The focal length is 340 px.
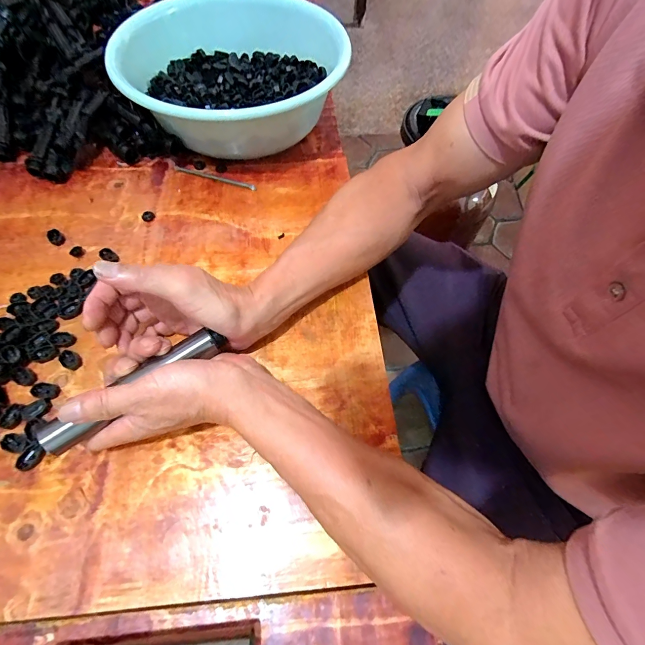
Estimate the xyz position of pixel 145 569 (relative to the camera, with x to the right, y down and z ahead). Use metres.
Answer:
(-0.134, 0.186, 0.254)

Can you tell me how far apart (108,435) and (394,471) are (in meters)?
0.221

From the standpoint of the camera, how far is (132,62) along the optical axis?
1.474 feet

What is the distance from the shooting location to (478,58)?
6.031 feet

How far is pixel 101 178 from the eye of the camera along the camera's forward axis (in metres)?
0.440

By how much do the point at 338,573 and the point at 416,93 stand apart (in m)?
1.996

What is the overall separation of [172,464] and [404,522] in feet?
0.637

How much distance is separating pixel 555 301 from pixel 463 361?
233 millimetres

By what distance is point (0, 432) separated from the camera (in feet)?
0.951

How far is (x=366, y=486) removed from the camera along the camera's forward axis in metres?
0.230

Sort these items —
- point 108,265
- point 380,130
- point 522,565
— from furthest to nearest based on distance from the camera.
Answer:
1. point 380,130
2. point 108,265
3. point 522,565

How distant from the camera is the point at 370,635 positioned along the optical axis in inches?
9.50

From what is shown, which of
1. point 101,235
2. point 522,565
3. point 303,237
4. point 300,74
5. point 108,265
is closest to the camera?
point 522,565

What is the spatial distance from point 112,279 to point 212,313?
0.073m

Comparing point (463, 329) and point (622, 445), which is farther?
point (463, 329)

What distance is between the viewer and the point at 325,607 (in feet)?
0.811

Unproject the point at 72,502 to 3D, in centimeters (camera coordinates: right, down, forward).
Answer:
(-20.3, 14.6, 27.3)

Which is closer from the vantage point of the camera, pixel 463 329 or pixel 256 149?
pixel 256 149

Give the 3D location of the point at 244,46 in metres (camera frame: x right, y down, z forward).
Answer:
(-0.123, -0.433, 0.527)

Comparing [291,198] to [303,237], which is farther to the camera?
[291,198]

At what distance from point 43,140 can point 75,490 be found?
442mm

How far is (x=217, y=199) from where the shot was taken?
0.435m

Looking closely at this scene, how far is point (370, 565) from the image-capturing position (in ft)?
0.700
